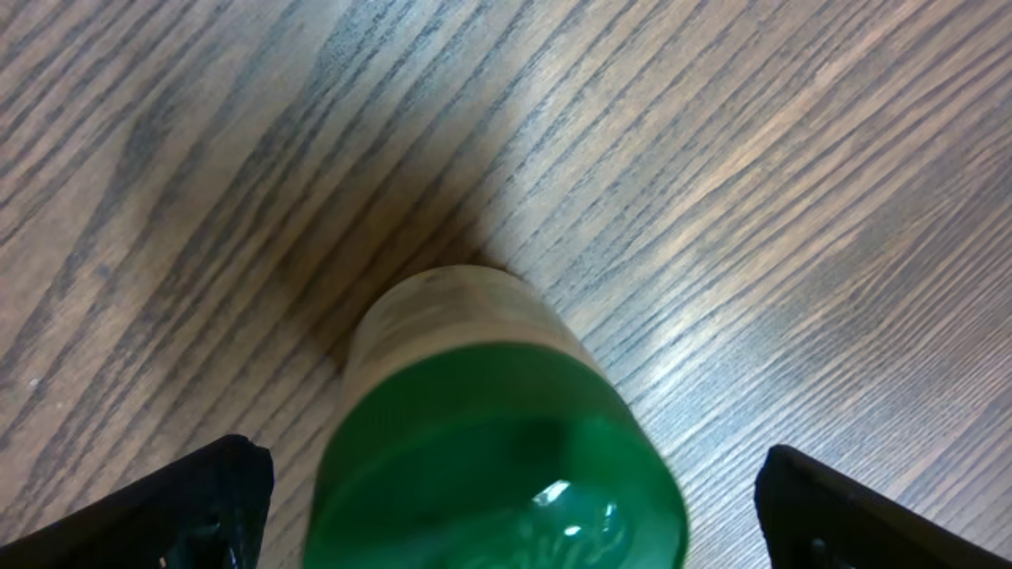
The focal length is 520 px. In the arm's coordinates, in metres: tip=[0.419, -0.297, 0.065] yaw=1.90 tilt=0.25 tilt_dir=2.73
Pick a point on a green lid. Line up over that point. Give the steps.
Green lid: pixel (503, 460)
Where the gripper would land: (502, 467)
Gap right in the picture ≈ -0.002 m
Gap up in the picture ≈ 0.012 m
Picture right, in the arm's axes = (cos(yaw), sin(yaw)) = (cos(1.90), sin(1.90)) = (-0.323, 0.946)
Picture up, in the arm's axes = (-sin(yaw), cos(yaw)) = (-0.946, -0.323)
Move = gap right * picture right + gap up * picture up = -0.002 * (-0.323, 0.946) + 0.012 * (-0.946, -0.323) = (-0.011, -0.006) m
Target = tip + move = (0.419, -0.297) + (-0.011, -0.006) = (0.408, -0.303) m
Length of the move = sqrt((-0.011)^2 + (-0.006)^2) = 0.013 m
Already lined up (within 0.02 m)? 0.013 < 0.02, so yes
